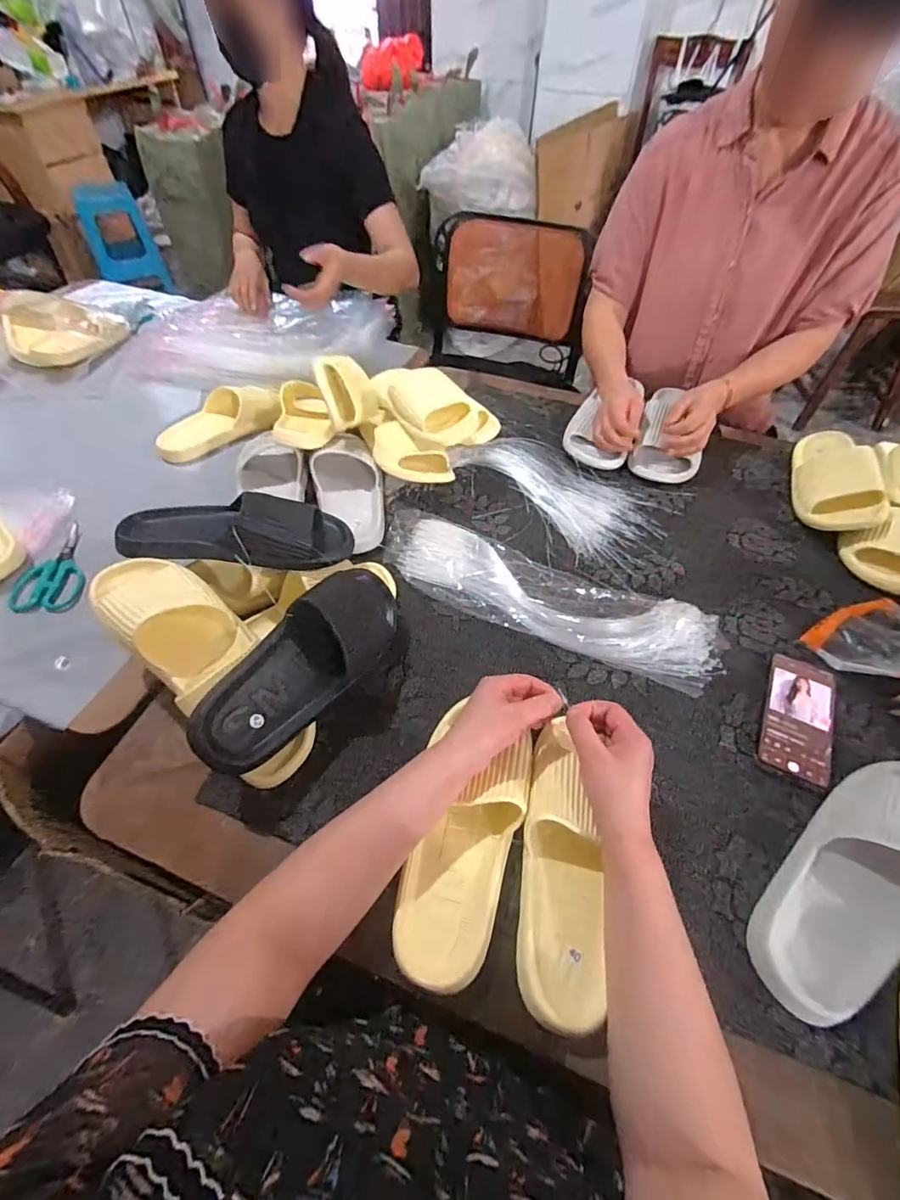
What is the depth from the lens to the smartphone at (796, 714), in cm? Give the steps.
Edge pixels: (806, 662), (790, 776)
Actual size across the view ≈ 13.4 cm
Apparent size = √((806 − 790)² + (776 − 662)²) = 115 px
Focal length ≈ 500 px
Distance = focal length × actual size / apparent size = 500 × 13.4 / 115 = 58.3 cm
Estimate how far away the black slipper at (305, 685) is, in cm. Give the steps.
Edge pixels: (196, 756), (396, 585)
Actual size across the view ≈ 28.6 cm
Apparent size = √((396 − 196)² + (756 − 585)²) = 263 px
Distance = focal length × actual size / apparent size = 500 × 28.6 / 263 = 54.4 cm
